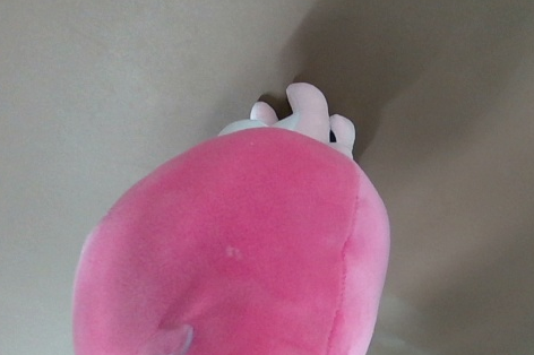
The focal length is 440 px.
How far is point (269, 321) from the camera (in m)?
0.166
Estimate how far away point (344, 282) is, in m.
0.190
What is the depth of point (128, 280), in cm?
17.4
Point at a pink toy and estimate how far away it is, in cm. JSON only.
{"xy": [238, 278], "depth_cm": 17.3}
